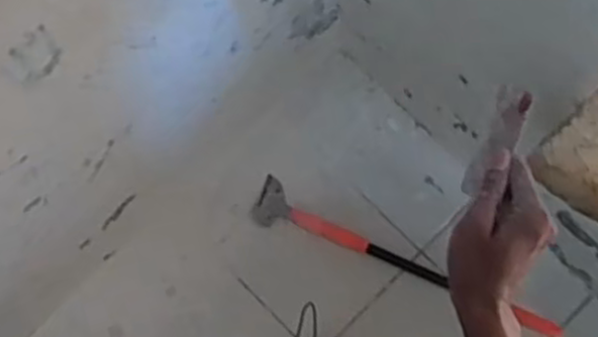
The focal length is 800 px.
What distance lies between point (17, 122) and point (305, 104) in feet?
2.58

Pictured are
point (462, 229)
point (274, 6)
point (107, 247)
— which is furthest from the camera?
point (107, 247)

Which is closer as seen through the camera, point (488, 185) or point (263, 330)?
point (488, 185)

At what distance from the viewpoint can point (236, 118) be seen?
1.63 m

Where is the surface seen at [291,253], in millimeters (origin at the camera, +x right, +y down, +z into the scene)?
(-15, 171, 1611)

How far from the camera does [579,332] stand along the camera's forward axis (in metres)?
1.63

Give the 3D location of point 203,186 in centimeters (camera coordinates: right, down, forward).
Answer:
(-19.1, 3.7, 159.7)

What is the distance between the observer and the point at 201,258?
5.227 feet

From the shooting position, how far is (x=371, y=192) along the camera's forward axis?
1623 mm

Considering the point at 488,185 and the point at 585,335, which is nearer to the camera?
the point at 488,185

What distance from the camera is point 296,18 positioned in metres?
1.40

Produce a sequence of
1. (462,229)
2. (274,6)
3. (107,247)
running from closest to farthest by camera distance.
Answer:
(462,229), (274,6), (107,247)

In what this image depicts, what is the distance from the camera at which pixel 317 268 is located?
1.60 metres

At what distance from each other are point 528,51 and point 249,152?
2.360ft

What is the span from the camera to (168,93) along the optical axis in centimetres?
125.7

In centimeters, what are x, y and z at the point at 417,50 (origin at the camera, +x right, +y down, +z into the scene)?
(20.1, -20.1, 134.9)

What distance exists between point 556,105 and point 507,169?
1.582 feet

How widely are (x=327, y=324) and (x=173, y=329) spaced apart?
0.31 metres

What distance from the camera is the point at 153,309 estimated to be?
1.58 meters

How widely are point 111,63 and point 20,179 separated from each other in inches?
7.90

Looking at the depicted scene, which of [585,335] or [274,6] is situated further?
[585,335]

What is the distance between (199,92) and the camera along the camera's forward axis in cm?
136.0

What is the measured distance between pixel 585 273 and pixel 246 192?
2.274 ft
